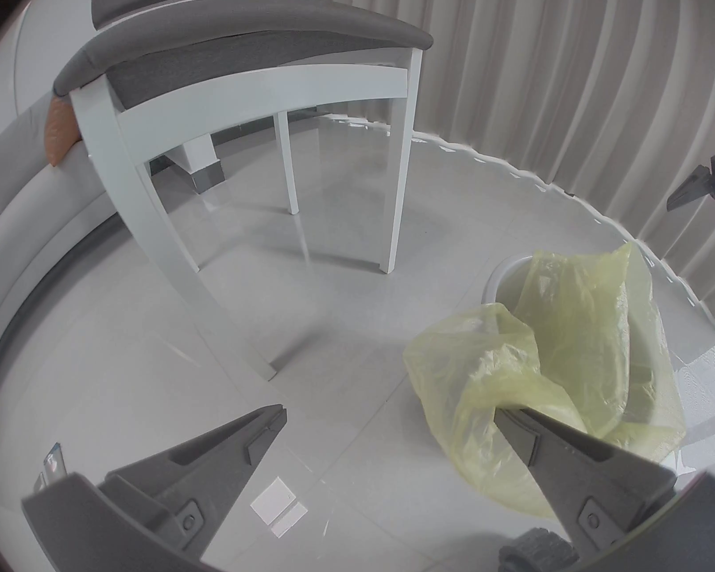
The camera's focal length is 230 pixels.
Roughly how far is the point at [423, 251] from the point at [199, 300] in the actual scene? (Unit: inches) 20.2 inches
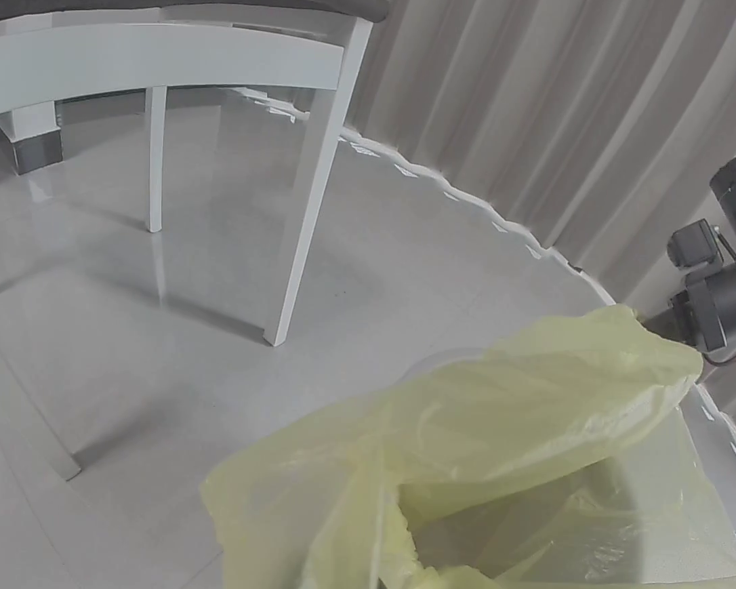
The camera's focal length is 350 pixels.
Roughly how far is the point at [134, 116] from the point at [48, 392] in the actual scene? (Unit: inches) 50.8 inches
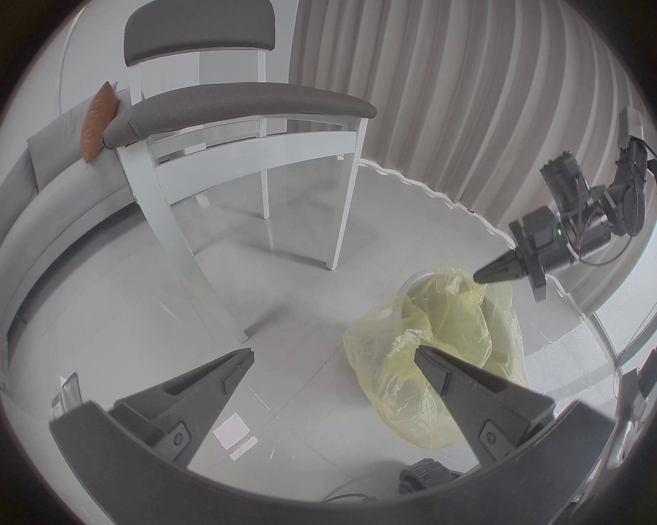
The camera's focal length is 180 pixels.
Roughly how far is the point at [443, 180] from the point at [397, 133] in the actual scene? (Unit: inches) 19.5 inches
